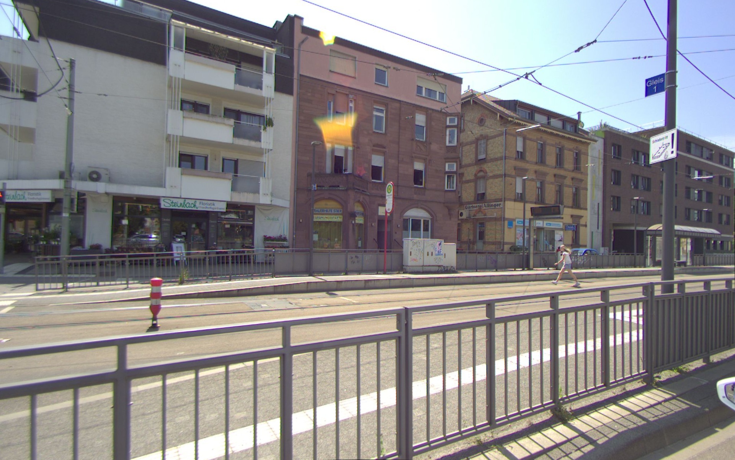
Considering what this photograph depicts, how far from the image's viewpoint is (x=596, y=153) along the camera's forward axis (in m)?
42.5

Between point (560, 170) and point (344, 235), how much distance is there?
26502mm

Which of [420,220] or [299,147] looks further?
[420,220]

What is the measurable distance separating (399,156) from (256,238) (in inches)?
467

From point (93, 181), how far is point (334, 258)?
1175cm

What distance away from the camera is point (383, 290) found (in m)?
11.2

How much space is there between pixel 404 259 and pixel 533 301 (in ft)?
20.8

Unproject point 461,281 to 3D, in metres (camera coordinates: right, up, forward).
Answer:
(3.49, -1.78, 14.35)

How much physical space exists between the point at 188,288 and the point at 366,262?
7024 millimetres

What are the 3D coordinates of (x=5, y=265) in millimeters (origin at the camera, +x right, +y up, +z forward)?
(-14802, -1271, 15295)

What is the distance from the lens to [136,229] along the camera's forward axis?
64.2 feet

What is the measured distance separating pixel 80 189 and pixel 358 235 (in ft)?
51.3

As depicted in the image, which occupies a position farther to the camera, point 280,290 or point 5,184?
point 5,184

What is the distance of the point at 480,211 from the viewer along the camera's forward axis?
119ft

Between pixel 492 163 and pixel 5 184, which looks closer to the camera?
pixel 5 184

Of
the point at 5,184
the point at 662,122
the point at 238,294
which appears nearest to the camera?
the point at 662,122

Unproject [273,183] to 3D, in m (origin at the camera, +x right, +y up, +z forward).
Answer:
(-5.90, 2.90, 22.98)

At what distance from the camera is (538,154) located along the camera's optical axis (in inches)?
1627

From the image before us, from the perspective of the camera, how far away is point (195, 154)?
79.9 feet

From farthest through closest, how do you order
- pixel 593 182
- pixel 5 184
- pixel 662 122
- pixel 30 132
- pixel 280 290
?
pixel 593 182
pixel 30 132
pixel 5 184
pixel 280 290
pixel 662 122

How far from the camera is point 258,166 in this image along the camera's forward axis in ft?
74.1

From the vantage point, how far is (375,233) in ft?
95.5

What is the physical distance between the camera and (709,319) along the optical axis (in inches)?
178
